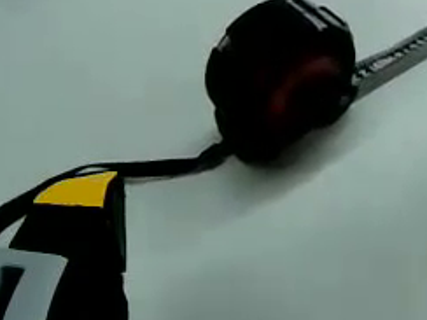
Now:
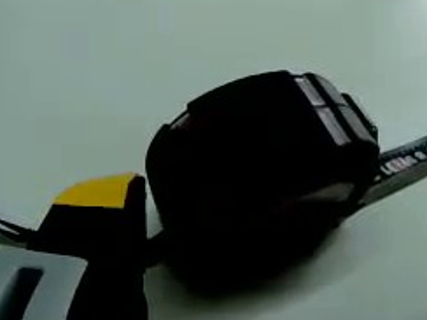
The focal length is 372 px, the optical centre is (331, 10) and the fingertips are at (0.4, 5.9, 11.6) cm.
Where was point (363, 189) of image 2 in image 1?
[349, 71]
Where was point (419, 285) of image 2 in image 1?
[413, 151]
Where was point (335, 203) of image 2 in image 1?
[331, 77]
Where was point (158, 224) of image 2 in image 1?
[217, 135]
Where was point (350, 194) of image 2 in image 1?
[341, 72]
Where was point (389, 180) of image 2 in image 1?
[375, 75]
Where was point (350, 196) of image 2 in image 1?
[341, 74]
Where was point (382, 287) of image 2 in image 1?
[385, 158]
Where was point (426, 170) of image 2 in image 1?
[405, 65]
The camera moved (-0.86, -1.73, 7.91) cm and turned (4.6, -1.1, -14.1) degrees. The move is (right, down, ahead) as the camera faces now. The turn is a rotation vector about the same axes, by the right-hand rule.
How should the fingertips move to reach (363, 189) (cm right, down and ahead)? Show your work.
Match in image 1: (349, 71)
Lens distortion: too large to triangulate
Estimated depth ≈ 13.0 cm
Right of the camera ≈ 1.2 cm
Down from the camera ≈ 6.9 cm
From the fingertips = (right, down, depth) - fingertips = (1.2, 6.9, 13.0) - (0.4, 5.9, 11.6) = (0.8, 1.0, 1.4) cm
Between the fingers? maybe
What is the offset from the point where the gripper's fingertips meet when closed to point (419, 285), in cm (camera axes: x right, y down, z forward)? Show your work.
Match in image 1: (413, 151)
Lens distortion: too large to triangulate
Estimated depth ≈ 15.2 cm
Right of the camera ≈ 4.6 cm
Down from the camera ≈ 14.5 cm
From the fingertips = (right, down, depth) - fingertips = (4.6, 14.5, 15.2) - (0.4, 5.9, 11.6) = (4.2, 8.6, 3.6) cm
Between the fingers? no
